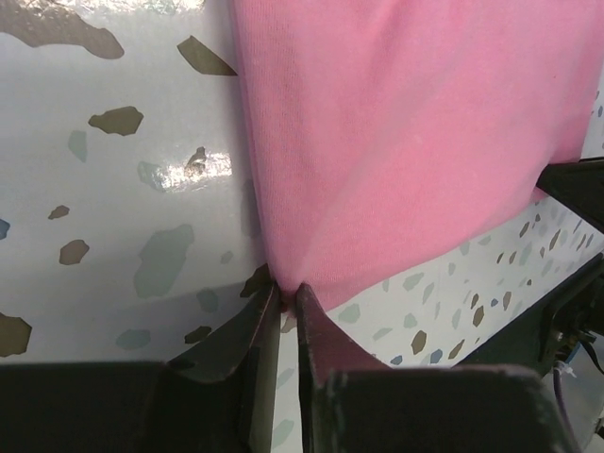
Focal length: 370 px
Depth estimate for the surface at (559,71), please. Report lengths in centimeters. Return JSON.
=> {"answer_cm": 21}
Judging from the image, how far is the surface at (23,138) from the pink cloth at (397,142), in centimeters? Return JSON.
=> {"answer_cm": 13}
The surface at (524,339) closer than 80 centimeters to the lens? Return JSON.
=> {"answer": true}
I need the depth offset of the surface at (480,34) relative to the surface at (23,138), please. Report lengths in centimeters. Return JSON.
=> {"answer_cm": 7}
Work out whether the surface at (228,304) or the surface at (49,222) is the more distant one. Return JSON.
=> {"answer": "surface at (228,304)"}
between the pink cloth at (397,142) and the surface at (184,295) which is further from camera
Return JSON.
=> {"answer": "pink cloth at (397,142)"}
